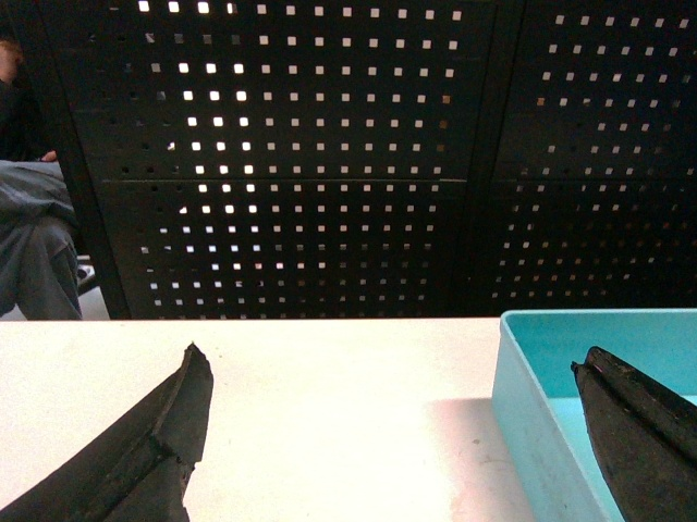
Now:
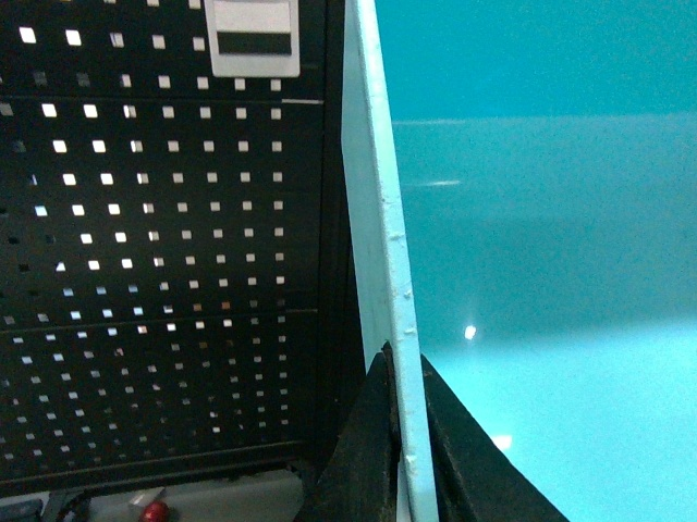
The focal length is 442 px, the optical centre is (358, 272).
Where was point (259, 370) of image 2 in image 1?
[409, 239]
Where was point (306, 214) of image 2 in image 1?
[470, 83]
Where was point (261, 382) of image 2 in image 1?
[409, 252]
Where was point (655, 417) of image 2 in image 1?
out of view
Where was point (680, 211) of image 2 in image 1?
out of view
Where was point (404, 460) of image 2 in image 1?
moved
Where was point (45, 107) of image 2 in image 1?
out of view
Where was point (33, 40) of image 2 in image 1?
out of view
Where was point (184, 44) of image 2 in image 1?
out of view
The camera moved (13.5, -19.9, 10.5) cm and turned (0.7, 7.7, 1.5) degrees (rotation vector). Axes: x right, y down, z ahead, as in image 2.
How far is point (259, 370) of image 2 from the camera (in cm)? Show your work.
In image 1: (409, 239)
Lens distortion: small
Without the rotation = (409, 239) rotated by (-0.7, -7.7, -1.5) degrees = (349, 244)
Parallax in y = 244 - 370 = -126 px
Pixels from centre = 244 - 272 = -28 px
Depth = (focal length * move down - pixels from centre * move ahead) / parallax = (442 * (-19.9) - (-28) * 10.5) / (-126) = (-8795.8 - (-294)) / (-126) = -8501.8 / (-126) = 67.5 cm
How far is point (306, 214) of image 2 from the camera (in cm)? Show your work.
In image 1: (470, 83)
Lens distortion: small
Without the rotation = (470, 83) rotated by (-0.7, -7.7, -1.5) degrees = (403, 92)
Parallax in y = 92 - 214 = -122 px
Pixels from centre = 92 - 272 = -180 px
Depth = (focal length * move down - pixels from centre * move ahead) / parallax = (442 * (-19.9) - (-180) * 10.5) / (-122) = (-8795.8 - (-1890)) / (-122) = -6905.8 / (-122) = 56.6 cm
